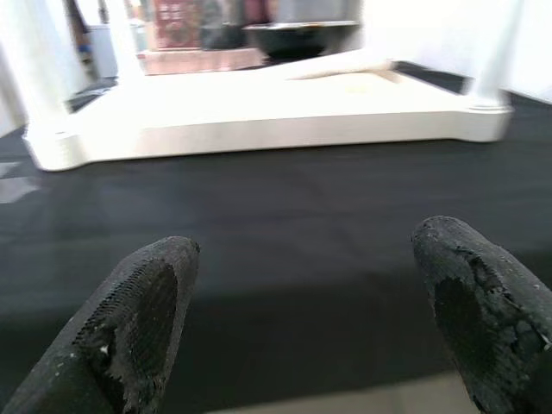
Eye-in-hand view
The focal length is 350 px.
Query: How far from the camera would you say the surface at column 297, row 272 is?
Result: The camera is 0.223 meters from the surface at column 297, row 272.
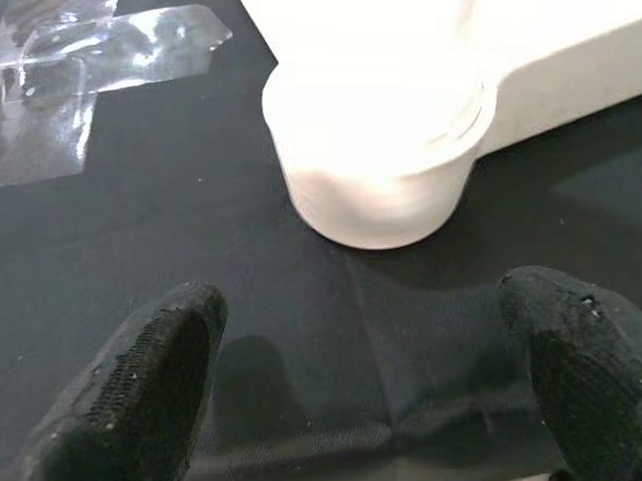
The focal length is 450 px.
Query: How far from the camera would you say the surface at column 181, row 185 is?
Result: The camera is 0.156 meters from the surface at column 181, row 185.
